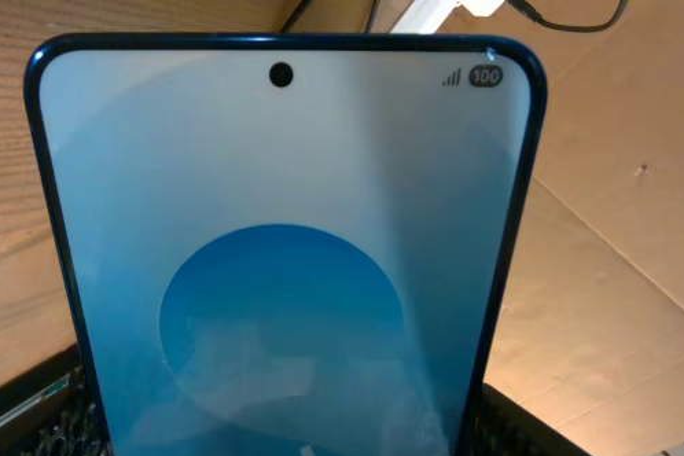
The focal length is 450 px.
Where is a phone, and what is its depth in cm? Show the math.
Pixel: (287, 172)
Opposite edges: (62, 264), (508, 264)
Span in pixels = 508 - 62 = 446 px
True span ≈ 7.4 cm
Distance from the camera = focal length · true span / span in pixels = 450 · 7.4 / 446 = 7.5 cm
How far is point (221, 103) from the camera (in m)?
0.07
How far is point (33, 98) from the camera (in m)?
0.07
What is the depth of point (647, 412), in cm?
79.3
